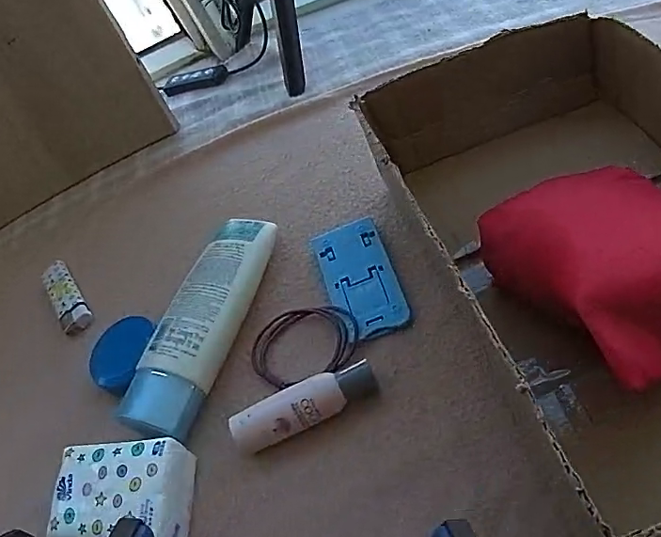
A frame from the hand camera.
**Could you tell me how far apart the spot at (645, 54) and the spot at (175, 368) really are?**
31.0 cm

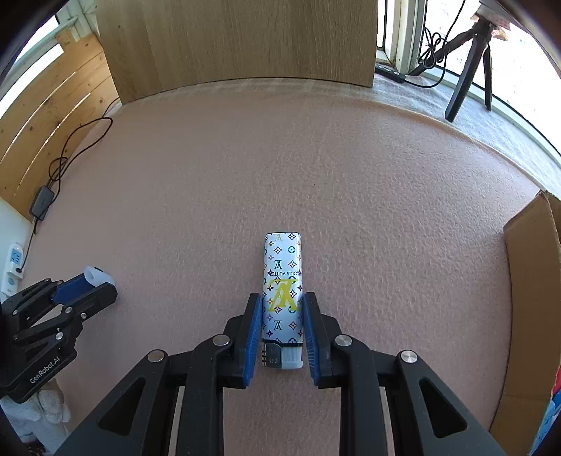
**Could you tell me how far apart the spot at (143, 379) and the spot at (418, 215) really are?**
18.6 cm

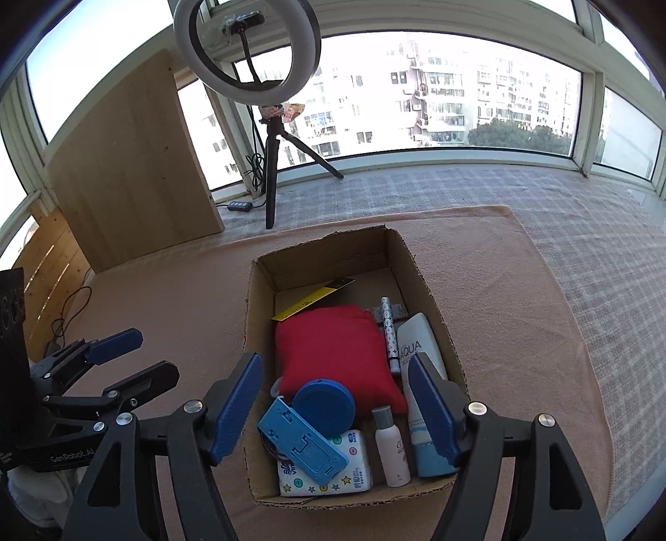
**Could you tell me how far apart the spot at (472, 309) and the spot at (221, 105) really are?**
53.5 cm

